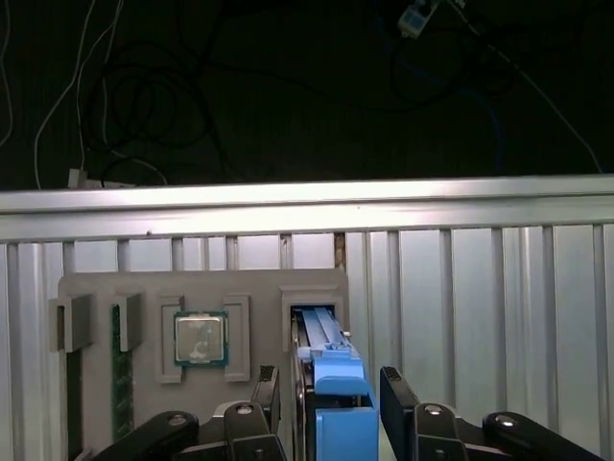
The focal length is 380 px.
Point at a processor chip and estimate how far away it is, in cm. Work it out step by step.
Location: (200, 338)
Opposite edges: (174, 339), (226, 339)
Size in the image = 226 - 174 = 52 px
True size ~ 3.6 cm
Depth = focal length * true size / size in the image = 380 * 3.6 / 52 = 26.3 cm
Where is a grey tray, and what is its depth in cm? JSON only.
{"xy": [97, 289], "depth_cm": 26.4}
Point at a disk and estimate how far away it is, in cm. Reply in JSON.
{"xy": [331, 369], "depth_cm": 12.7}
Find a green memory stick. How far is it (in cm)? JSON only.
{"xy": [120, 385], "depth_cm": 24.8}
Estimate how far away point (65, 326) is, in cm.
24.2
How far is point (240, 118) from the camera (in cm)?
108.2
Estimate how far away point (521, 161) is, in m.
1.119
